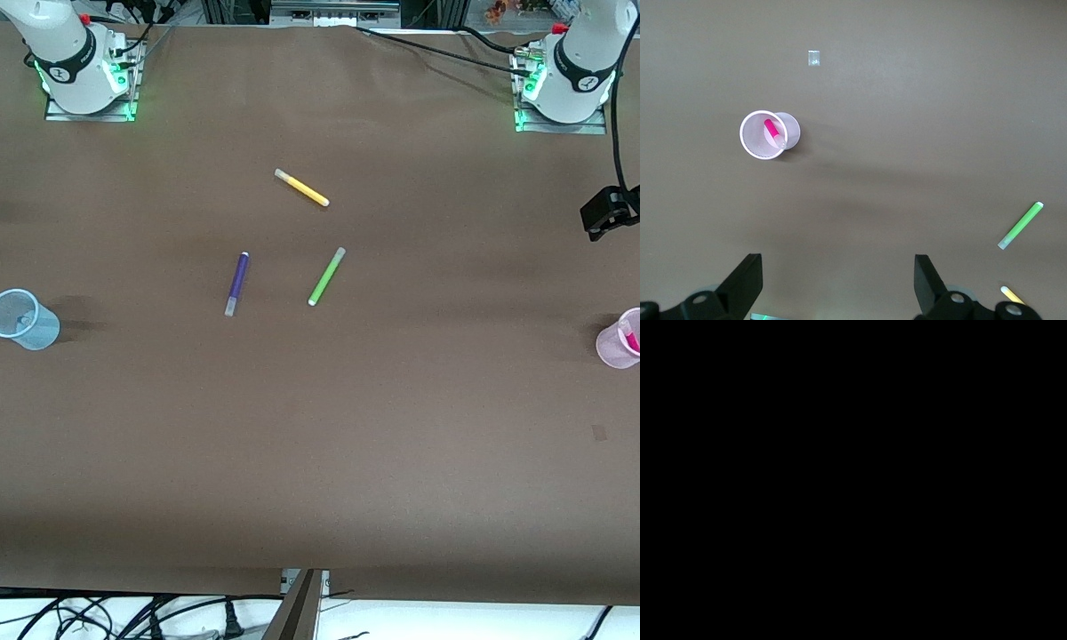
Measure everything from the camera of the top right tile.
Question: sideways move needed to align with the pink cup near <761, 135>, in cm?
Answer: Left by 18.9 cm.

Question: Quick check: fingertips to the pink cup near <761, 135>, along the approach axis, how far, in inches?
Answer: 15.4 in.

